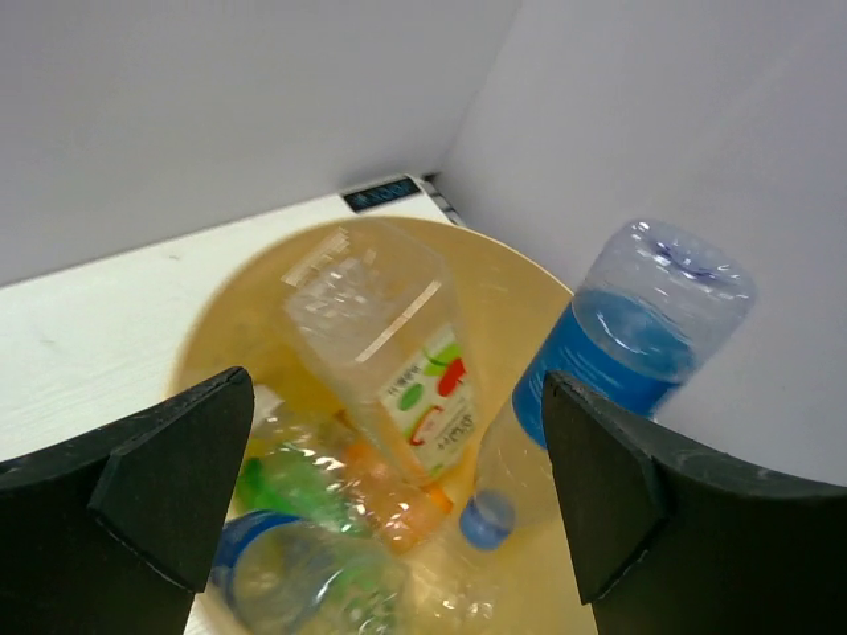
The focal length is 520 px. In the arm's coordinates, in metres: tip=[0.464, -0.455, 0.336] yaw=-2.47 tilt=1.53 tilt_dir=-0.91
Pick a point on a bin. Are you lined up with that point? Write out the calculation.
Bin: pixel (512, 300)
Spot straight below the gripper: (268, 582)
Error right in the picture ≈ 0.098 m
Error up in the picture ≈ 0.123 m
Picture right, in the arm's axes = (cos(yaw), sin(yaw)) = (cos(-2.47), sin(-2.47)) = (-0.783, -0.622)
Picture up, in the arm's axes = (-sin(yaw), cos(yaw)) = (0.622, -0.783)
Move = error right × picture right + error up × picture up = 0.098 × (-0.783, -0.622) + 0.123 × (0.622, -0.783) = (0.000, -0.157) m
Goal = tip + move = (0.464, -0.455) + (0.000, -0.157) = (0.464, -0.612) m
Length of the move = √(0.000² + (-0.157)²) = 0.157 m
Lined up (within 0.02 m)? 0.157 ≥ 0.02, so no
